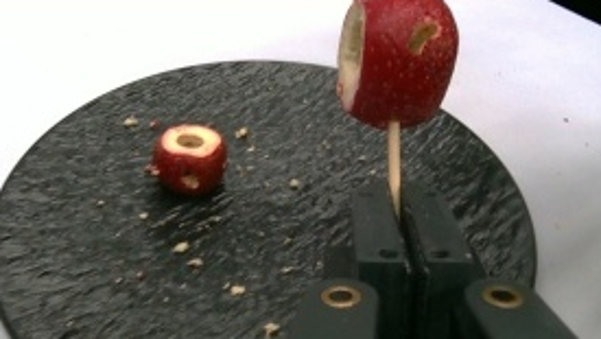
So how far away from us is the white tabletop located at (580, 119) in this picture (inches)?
Roughly 11.8 inches.

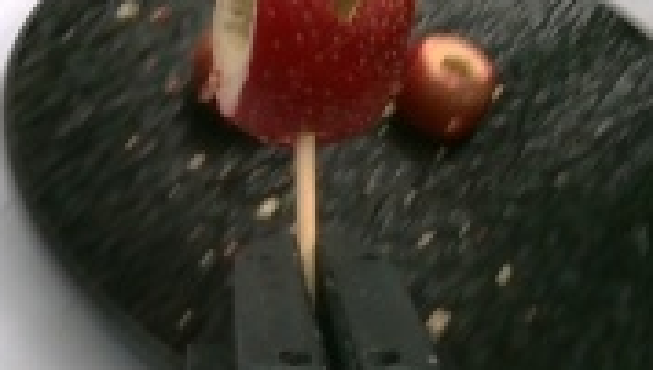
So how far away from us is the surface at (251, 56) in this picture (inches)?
Roughly 3.6 inches.

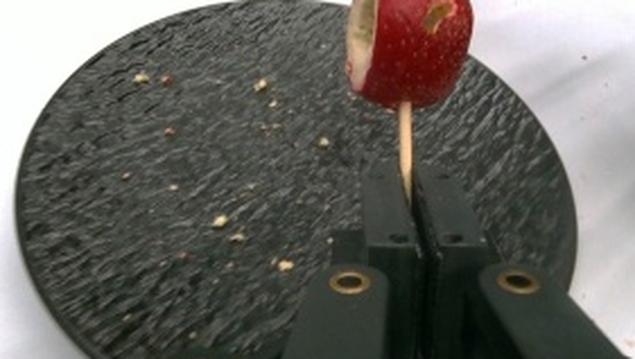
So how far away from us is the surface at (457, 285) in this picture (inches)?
Roughly 3.0 inches.

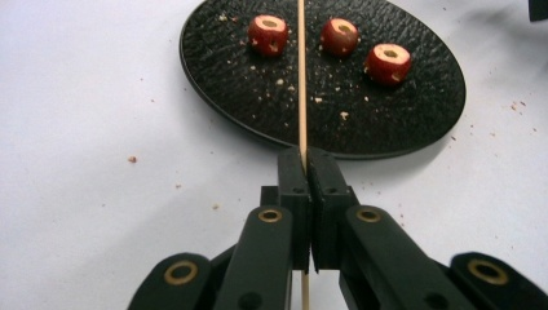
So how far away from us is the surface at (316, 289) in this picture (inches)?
Roughly 5.1 inches.

